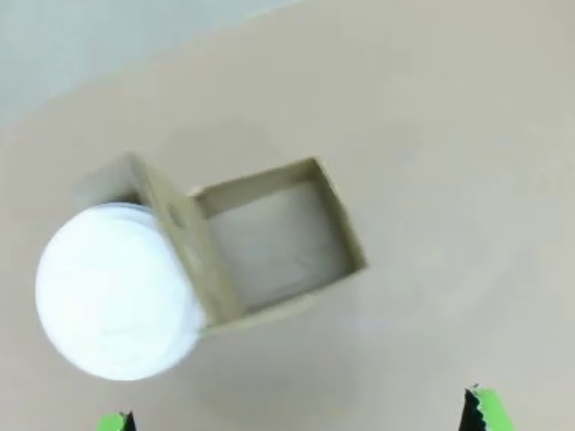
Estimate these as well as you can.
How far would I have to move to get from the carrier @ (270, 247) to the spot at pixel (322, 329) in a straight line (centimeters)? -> 8 centimeters
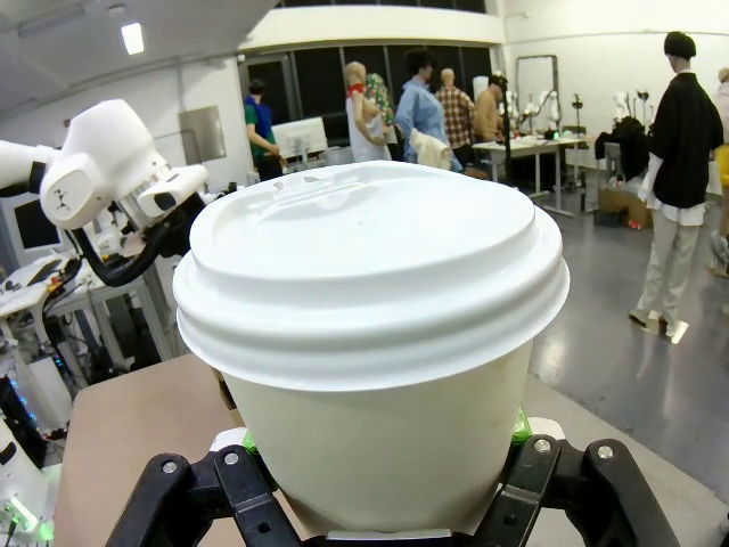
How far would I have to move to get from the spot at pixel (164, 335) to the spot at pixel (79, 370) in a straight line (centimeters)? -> 59 centimeters
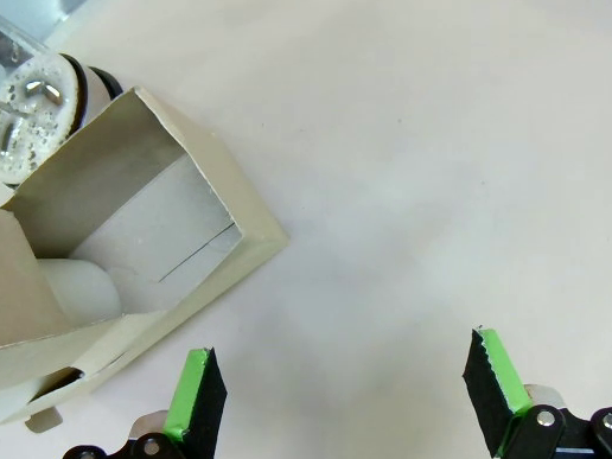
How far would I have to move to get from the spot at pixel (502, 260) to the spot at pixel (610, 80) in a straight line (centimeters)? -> 15 centimeters
